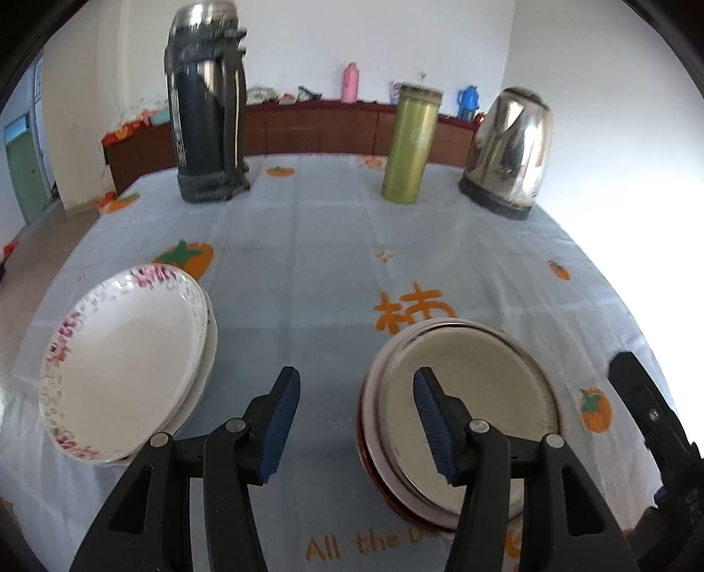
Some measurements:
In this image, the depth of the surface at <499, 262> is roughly 31.8 cm.
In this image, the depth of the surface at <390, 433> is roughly 10.4 cm.
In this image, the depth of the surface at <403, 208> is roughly 38.3 cm.
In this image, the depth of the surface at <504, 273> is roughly 30.4 cm.
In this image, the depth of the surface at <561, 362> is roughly 21.7 cm.
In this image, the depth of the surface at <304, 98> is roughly 169.9 cm.
